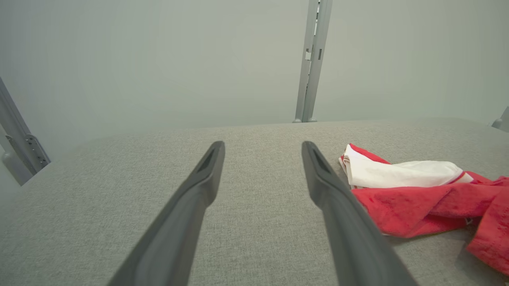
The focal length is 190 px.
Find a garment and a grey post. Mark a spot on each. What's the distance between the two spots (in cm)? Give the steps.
Garment: at (418, 195), depth ≈ 18.9 cm
Grey post: at (315, 59), depth ≈ 67.5 cm
Offset across the image ≈ 33.4 cm
Depth offset = 67.5 − 18.9 = 48.6 cm
Total distance = √(offset across the image² + depth offset²) = √(33.4² + 48.6²) = 59.0 cm
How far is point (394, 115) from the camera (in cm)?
82.5
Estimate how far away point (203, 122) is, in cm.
72.8
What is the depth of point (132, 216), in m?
0.22
